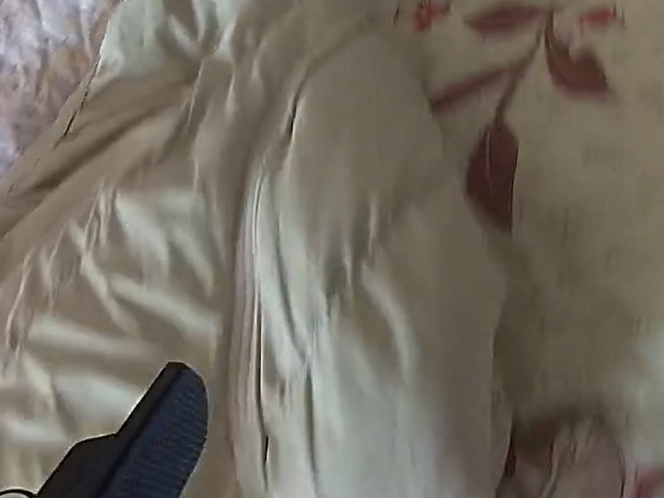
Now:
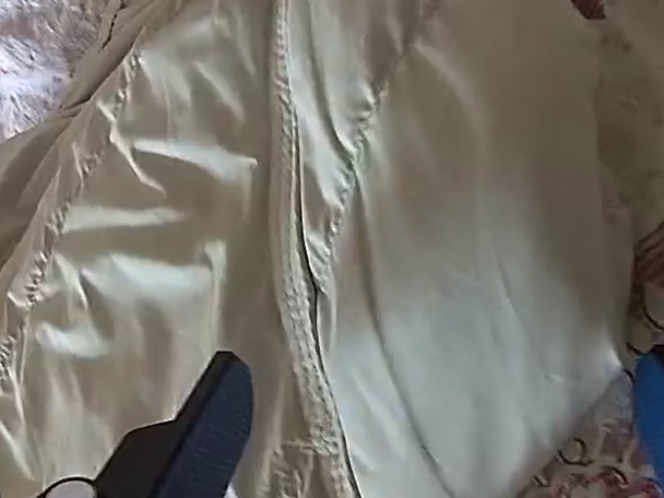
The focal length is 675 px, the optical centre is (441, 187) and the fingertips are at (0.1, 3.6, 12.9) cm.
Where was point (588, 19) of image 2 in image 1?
[498, 235]
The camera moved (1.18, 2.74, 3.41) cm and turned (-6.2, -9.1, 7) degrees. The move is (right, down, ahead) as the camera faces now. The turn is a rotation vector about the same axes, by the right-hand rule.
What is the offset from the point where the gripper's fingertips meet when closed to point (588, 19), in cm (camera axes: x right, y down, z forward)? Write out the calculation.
In image 1: (498, 235)
Lens distortion: small
With the camera's turn undone = (498, 235) rotated by (6.2, 9.1, -7) degrees = (609, 148)
Disparity in y = 148 - 19 = 129 px
Pixels from centre = 148 - 187 = -39 px
Depth = (focal length * move down - pixels from centre * move ahead) / disparity = (675 * 2.74 - (-39) * 3.41) / 129 = (1849.5 - (-132.99)) / 129 = 1982.49 / 129 = 15.4 cm
Right of the camera: about 3.4 cm
Down from the camera: about -4.0 cm
From the fingertips = (right, down, depth) - fingertips = (3.4, -4.0, 15.4) - (0.1, 3.6, 12.9) = (3.3, -7.6, 2.5) cm
Between the fingers? no
